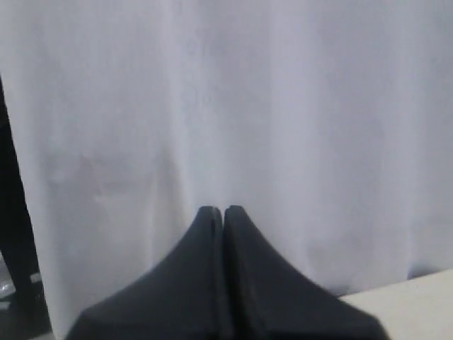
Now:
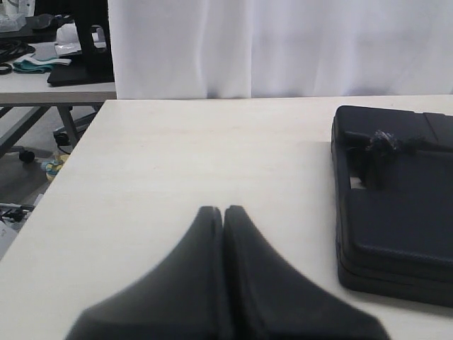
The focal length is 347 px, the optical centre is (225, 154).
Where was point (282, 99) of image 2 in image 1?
hidden
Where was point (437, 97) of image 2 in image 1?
[396, 287]
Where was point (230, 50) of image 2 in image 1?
hidden
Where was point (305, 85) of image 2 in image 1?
hidden
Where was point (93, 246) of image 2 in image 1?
out of view
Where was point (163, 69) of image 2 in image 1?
hidden
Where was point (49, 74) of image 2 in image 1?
out of view
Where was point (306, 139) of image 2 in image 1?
out of view
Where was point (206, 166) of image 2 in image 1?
out of view
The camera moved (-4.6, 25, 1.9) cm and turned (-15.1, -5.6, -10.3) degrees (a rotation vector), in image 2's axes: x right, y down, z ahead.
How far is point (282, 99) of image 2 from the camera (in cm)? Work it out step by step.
In image 1: hidden, so can't triangulate
Estimated depth ≈ 68.5 cm
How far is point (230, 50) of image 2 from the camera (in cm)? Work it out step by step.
In image 1: hidden, so can't triangulate
Estimated depth ≈ 62.6 cm
